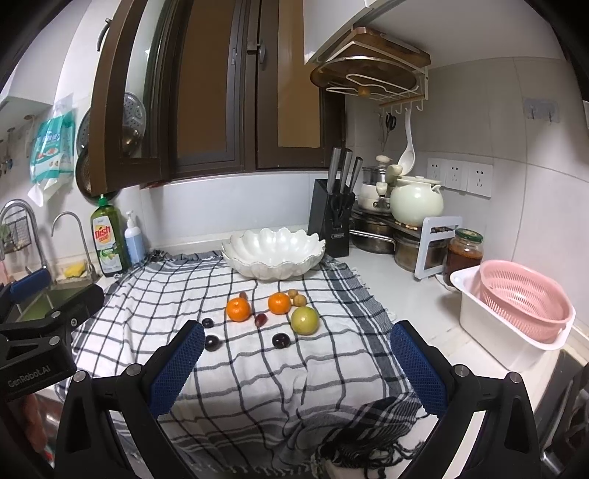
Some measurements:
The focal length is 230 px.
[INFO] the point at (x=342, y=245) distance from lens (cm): 69.4
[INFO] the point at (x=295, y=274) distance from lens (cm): 54.1
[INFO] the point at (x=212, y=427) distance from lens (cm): 26.1
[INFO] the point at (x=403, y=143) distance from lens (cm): 61.2
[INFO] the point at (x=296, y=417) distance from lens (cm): 24.1
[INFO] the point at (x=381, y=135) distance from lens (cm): 70.2
